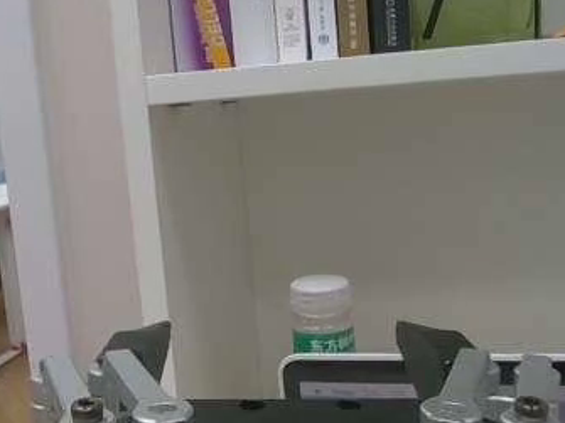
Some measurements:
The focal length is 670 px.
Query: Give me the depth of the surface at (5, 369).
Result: around 288.8 centimetres
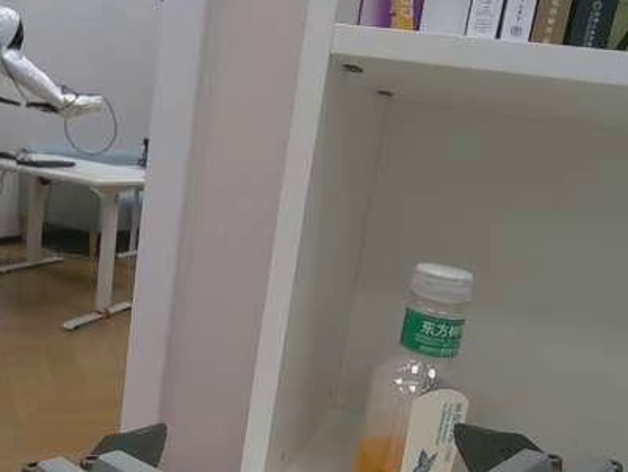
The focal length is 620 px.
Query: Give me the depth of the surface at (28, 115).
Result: around 413.7 centimetres
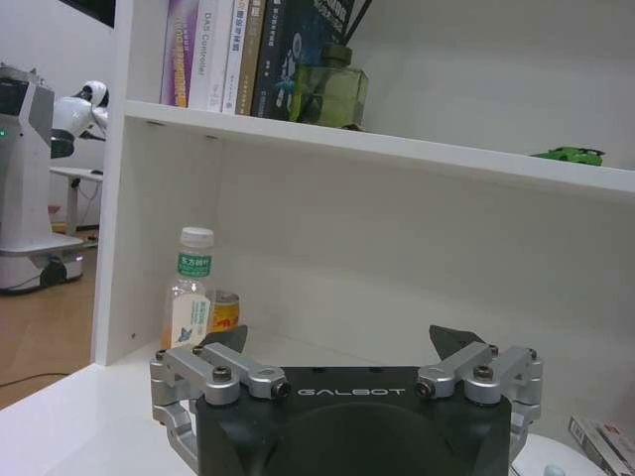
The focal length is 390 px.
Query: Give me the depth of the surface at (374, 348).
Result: around 66.4 centimetres
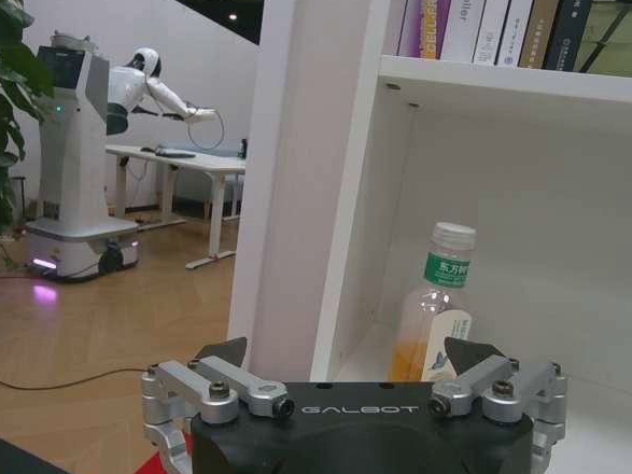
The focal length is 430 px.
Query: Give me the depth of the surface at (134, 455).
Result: around 131.4 centimetres
